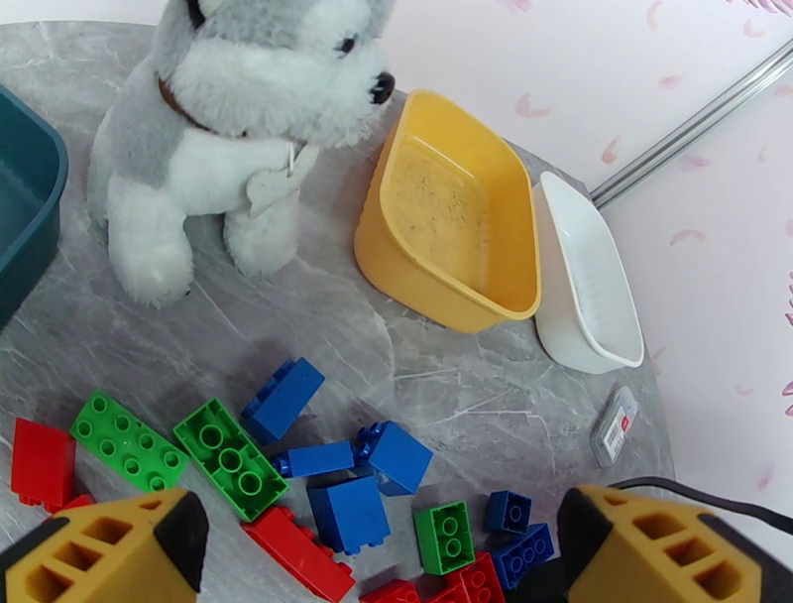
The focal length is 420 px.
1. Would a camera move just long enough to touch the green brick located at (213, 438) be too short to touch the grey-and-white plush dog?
No
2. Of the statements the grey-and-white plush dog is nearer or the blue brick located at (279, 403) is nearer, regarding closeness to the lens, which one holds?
The grey-and-white plush dog is nearer
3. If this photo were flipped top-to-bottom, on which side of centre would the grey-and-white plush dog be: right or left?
Left
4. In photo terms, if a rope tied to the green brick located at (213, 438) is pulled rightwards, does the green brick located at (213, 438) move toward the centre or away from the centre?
Toward the centre
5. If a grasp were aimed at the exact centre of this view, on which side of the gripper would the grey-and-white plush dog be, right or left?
Left
